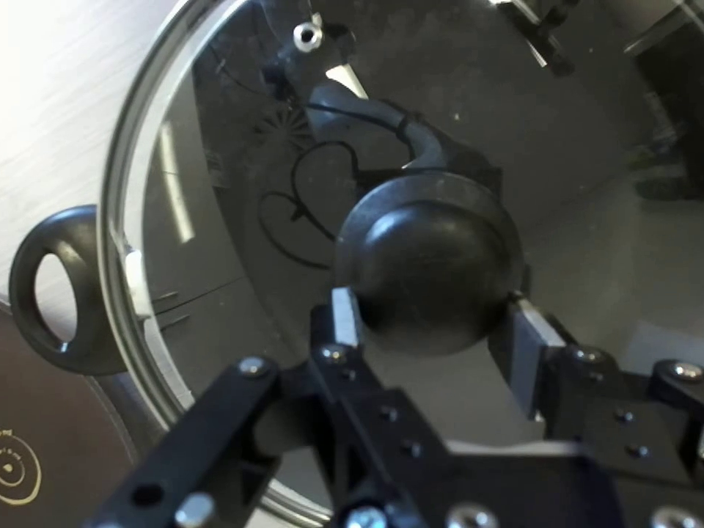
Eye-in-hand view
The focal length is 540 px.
Estimate the distance from the camera to the surface at (699,274). Use centimeters.
20.3 centimeters.

Estimate the distance from the camera to the surface at (680,162). Use centimeters.
19.4 centimeters.

Estimate the distance from the camera to the surface at (93,173). Use centimeters.
35.0 centimeters.

Estimate the distance from the camera to the surface at (369,150). Use centimeters.
19.6 centimeters.

Estimate the distance from the camera to the surface at (89,201). Use centimeters.
35.4 centimeters.

